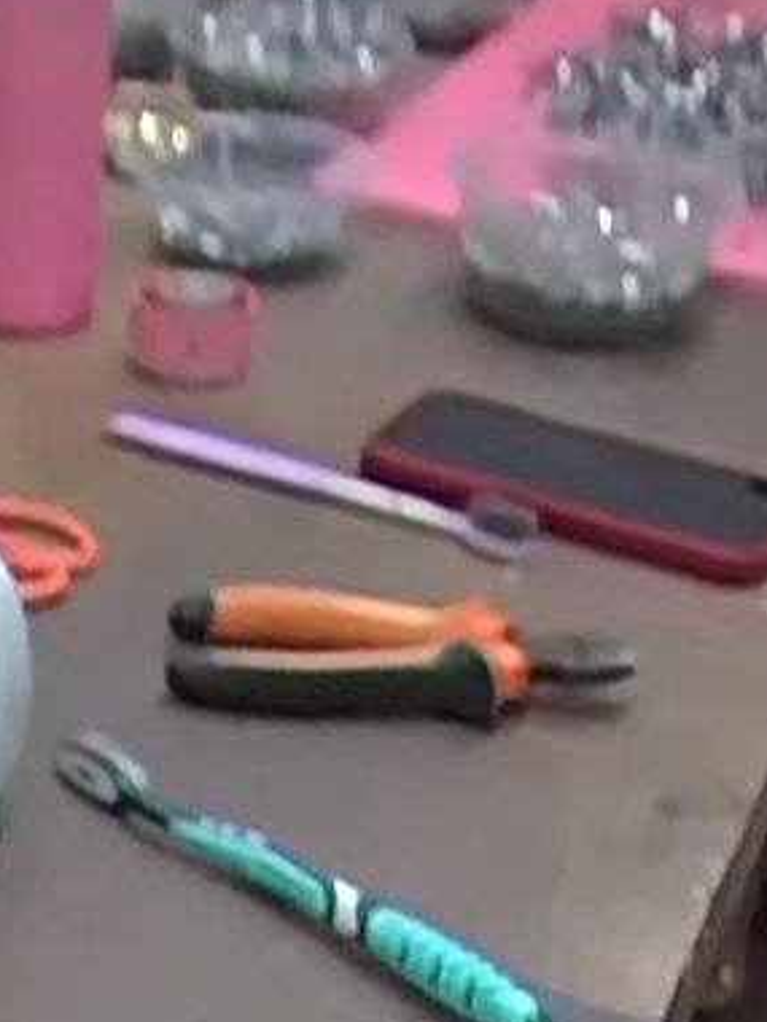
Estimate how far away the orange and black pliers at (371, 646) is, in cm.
71.8
